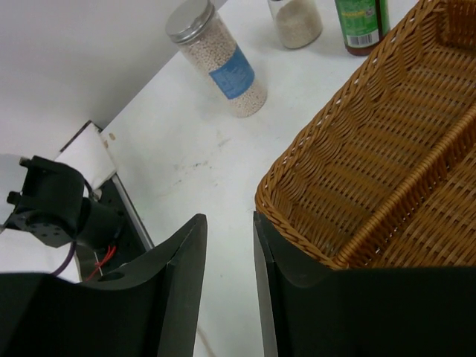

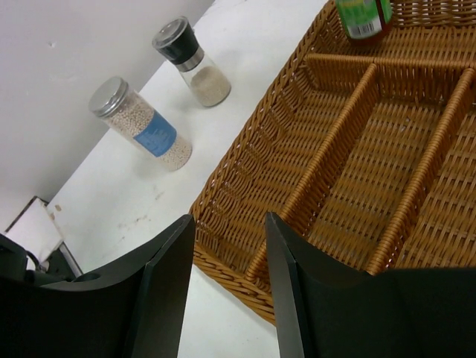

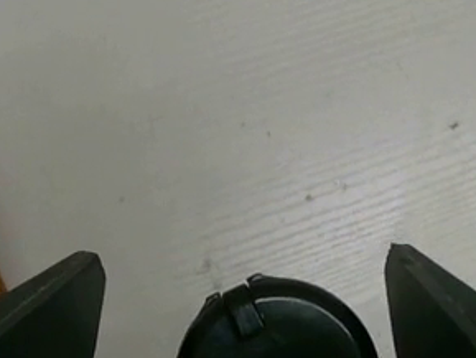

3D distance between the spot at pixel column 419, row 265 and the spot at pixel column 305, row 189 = 11.5 cm.
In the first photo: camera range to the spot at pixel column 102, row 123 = 65.5 cm.
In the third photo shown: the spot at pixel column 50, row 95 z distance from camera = 25.8 cm.
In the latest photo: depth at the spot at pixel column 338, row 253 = 23.4 cm.
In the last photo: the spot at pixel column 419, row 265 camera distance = 12.6 cm.
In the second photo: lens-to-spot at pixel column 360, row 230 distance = 27.8 cm.
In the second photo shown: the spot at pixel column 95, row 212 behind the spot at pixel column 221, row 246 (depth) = 17.7 cm.
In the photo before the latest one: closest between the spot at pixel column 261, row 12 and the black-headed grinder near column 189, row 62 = The black-headed grinder near column 189, row 62.
